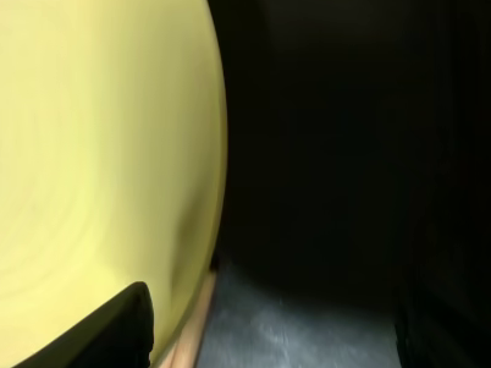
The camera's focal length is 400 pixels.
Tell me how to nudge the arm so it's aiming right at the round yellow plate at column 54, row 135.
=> 2.4 inches left, 1.3 inches up
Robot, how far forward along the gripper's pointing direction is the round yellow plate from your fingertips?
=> 1.4 inches
